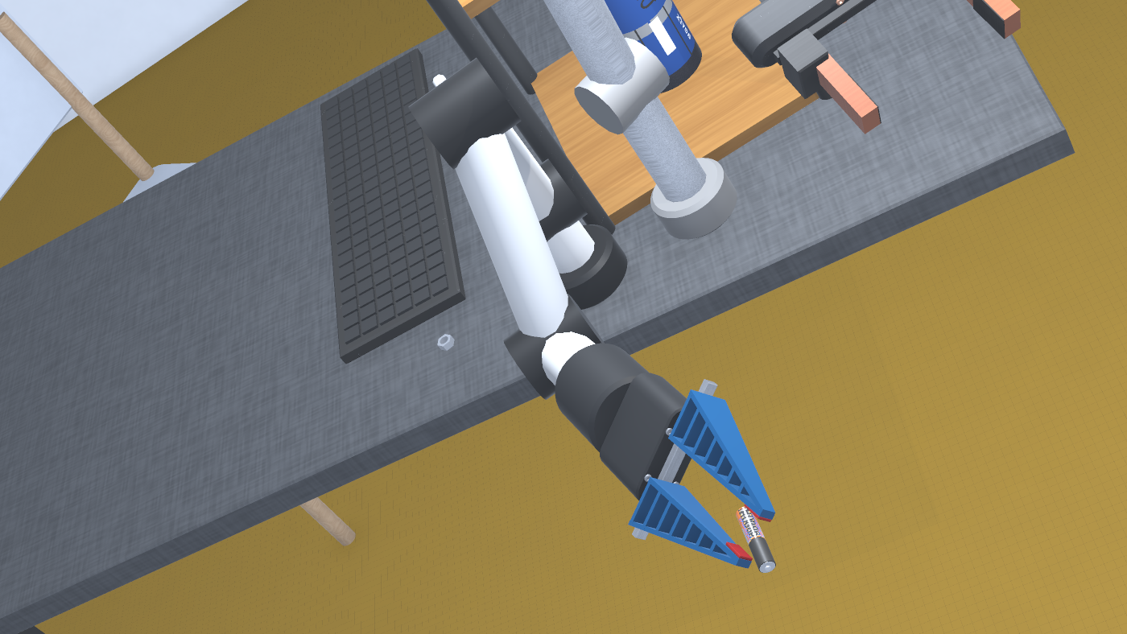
- how far away is the keyboard at <386, 211> from the camera in this shot
(Unit: m)
- It's 1.54 m away.
- Could you estimate how far the battery at <756, 540> is from the camera in m?
- Somewhere near 0.91 m.
- the depth at the nut at <445, 342> in m?
- The depth is 1.38 m.
